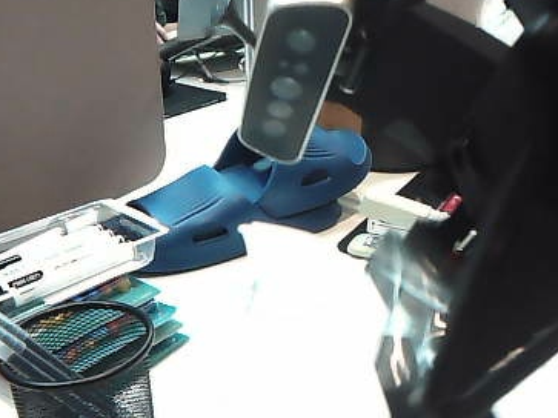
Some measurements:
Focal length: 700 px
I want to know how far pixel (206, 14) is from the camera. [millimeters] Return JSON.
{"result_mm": 1294}
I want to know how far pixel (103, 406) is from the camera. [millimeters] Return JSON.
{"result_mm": 407}
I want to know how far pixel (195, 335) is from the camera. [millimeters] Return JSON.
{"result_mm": 589}
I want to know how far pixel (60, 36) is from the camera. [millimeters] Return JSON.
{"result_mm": 684}
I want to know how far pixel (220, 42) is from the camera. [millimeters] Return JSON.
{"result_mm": 1471}
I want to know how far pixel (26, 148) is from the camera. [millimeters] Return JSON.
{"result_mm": 680}
